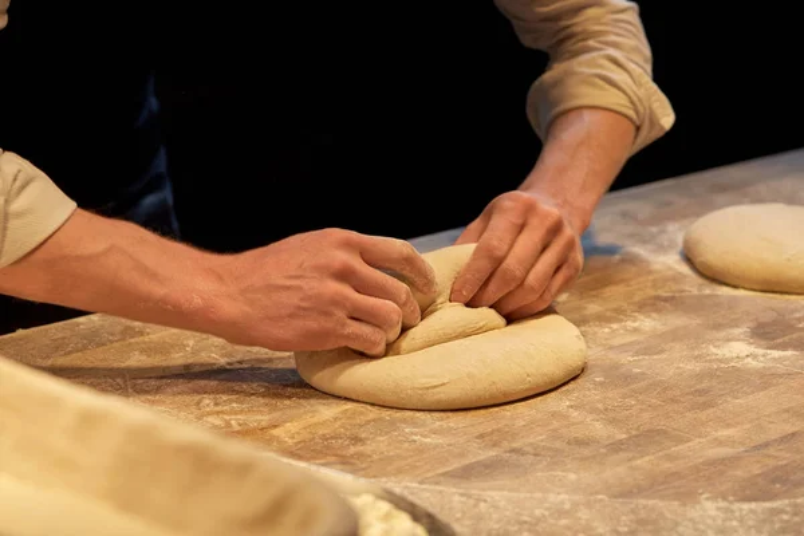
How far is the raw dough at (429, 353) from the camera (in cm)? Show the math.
Opposite edges: (293, 355), (586, 355)
Physical size: about 22.6 cm
Apparent size = 586 - 293 = 293 px
Focal length: about 1950 px
Depth = focal length * physical size / apparent size = 1950 * 22.6 / 293 = 150.4 cm
